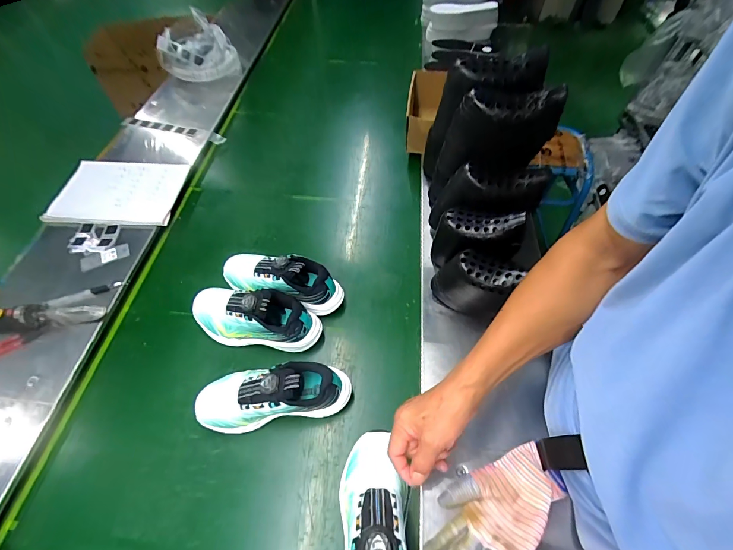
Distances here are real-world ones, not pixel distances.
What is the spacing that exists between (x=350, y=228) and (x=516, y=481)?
54.5 centimetres

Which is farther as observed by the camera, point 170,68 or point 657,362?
point 170,68

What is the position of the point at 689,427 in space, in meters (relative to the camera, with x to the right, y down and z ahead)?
(0.195, 0.092, 0.204)

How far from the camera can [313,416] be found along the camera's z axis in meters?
0.534

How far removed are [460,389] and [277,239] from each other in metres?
0.511

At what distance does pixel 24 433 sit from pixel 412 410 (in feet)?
2.019

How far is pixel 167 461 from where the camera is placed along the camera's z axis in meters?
0.507

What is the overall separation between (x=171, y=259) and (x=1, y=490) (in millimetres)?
424

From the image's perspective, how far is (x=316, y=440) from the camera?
0.522m

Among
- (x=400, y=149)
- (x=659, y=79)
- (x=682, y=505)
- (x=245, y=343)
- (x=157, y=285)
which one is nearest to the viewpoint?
(x=682, y=505)

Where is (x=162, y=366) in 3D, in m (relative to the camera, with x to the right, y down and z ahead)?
(-0.360, 0.161, 0.596)

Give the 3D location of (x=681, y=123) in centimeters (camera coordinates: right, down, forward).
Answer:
(21.6, -10.4, 23.2)

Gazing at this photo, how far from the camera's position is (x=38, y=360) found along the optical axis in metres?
0.577

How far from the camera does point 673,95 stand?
5.391ft

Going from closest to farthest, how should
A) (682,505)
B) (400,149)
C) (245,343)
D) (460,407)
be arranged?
(682,505)
(460,407)
(245,343)
(400,149)

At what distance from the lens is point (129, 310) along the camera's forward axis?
2.093ft

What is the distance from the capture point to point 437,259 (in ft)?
2.136

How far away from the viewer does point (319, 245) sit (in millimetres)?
751

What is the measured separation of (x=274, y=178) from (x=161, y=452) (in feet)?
2.038

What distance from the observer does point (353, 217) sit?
0.774 m

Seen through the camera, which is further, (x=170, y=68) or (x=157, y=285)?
(x=170, y=68)

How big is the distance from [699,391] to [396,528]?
1.125ft

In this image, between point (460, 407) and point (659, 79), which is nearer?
point (460, 407)
